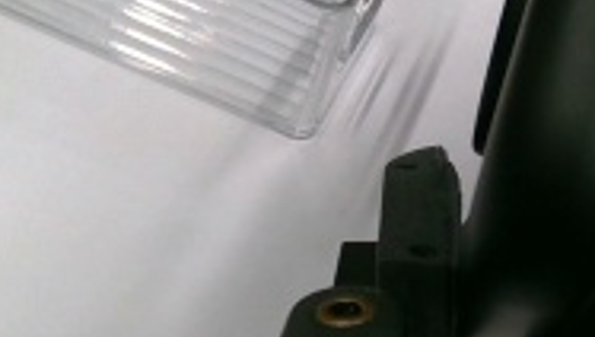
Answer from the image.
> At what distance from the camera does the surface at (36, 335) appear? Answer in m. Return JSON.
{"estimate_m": 0.239}
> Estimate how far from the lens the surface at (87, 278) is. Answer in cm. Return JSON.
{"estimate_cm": 25.3}
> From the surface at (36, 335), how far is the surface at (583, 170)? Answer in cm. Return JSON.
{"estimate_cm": 21.5}
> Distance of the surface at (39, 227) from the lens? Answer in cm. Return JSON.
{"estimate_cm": 26.4}
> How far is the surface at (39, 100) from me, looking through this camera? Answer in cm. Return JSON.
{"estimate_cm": 29.7}
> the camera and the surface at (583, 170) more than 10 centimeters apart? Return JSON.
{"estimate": false}
